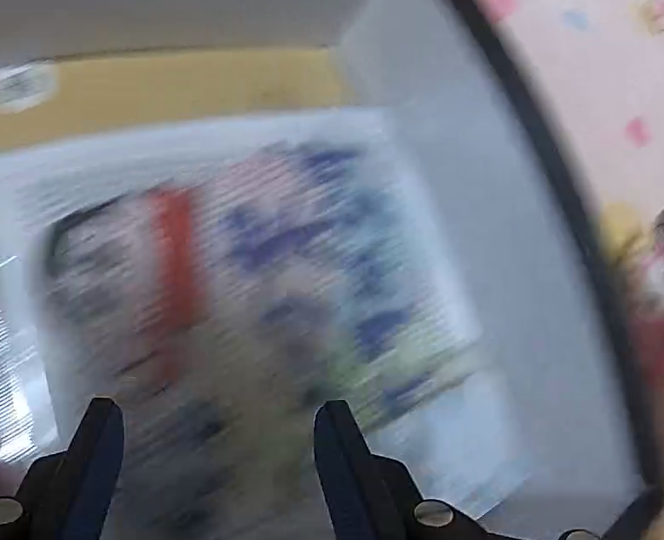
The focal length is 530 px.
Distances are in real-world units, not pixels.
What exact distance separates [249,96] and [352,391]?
0.439 ft

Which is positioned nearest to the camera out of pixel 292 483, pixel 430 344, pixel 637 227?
pixel 292 483

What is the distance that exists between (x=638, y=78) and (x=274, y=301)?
298 mm

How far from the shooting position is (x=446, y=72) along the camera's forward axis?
0.22 m

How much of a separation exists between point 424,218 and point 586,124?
0.14m

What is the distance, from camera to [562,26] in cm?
30.0

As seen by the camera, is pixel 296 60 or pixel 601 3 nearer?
pixel 296 60

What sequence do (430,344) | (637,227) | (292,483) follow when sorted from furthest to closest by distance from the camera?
(637,227), (430,344), (292,483)

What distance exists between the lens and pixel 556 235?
0.19m

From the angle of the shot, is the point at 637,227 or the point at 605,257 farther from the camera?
the point at 637,227

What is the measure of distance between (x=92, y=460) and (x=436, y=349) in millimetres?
159

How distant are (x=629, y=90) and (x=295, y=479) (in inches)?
12.23

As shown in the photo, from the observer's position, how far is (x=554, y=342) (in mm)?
198

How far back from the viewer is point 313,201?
20.2 cm

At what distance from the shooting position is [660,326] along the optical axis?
0.27 metres

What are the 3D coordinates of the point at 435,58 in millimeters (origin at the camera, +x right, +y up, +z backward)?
(49, 92, -218)

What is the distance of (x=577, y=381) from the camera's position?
0.19 m

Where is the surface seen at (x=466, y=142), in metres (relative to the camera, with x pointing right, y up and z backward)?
(0.059, 0.053, -0.216)

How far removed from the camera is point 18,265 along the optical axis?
139mm

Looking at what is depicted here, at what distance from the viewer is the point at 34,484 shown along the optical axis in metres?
0.07

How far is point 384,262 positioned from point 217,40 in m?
0.13

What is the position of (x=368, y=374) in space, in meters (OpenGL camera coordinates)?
(0.014, -0.038, -0.194)

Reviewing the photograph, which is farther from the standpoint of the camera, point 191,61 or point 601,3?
point 601,3
